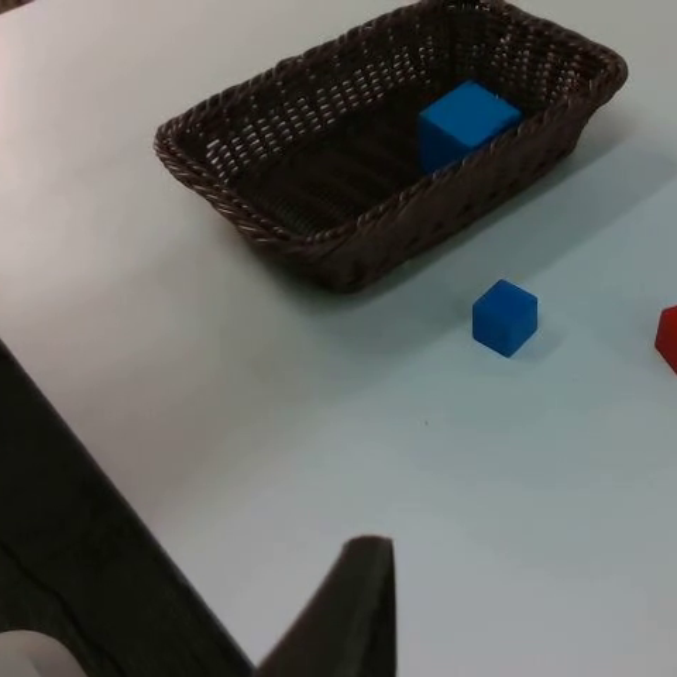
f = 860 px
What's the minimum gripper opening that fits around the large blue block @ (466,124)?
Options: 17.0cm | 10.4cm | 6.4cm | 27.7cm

6.4cm

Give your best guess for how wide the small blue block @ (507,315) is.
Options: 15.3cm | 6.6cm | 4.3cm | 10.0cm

4.3cm

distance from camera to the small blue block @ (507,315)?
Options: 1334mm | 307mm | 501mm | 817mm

501mm

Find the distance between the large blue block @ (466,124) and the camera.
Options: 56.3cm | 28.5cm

56.3cm

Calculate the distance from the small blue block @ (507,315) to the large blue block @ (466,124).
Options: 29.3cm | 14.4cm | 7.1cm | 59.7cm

14.4cm

